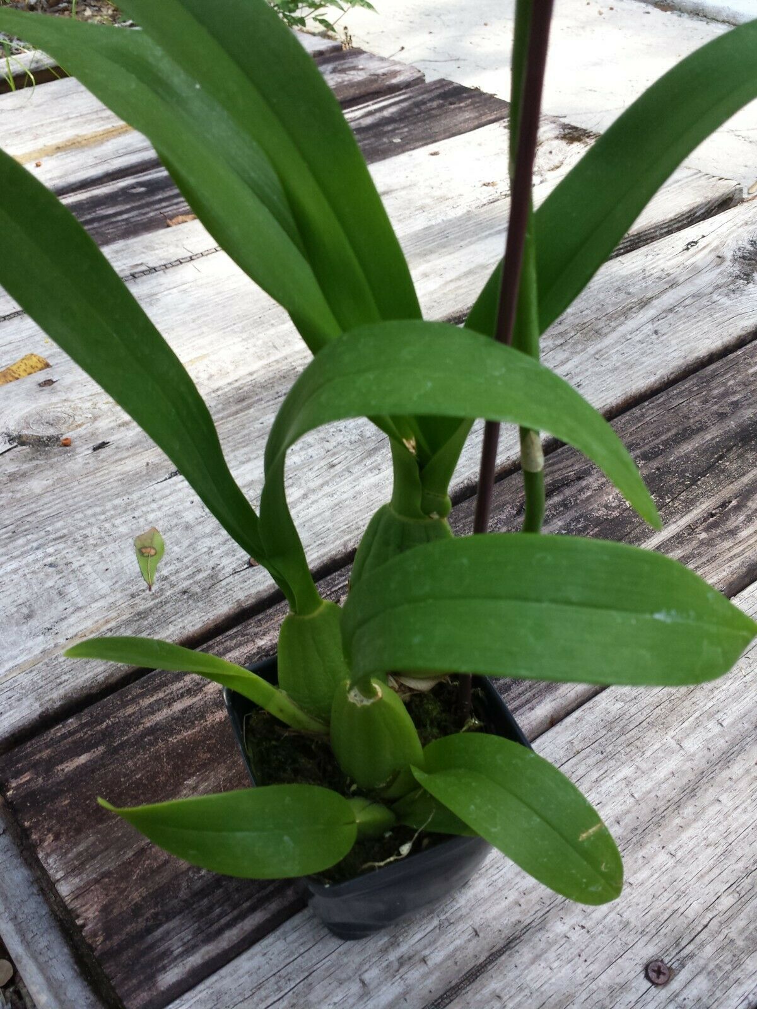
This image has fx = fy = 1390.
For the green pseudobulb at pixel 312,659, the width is 3 centimeters.
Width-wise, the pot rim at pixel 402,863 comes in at 10 centimeters.
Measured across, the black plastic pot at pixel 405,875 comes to 11 centimeters.
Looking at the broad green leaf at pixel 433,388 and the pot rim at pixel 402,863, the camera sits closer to the broad green leaf.
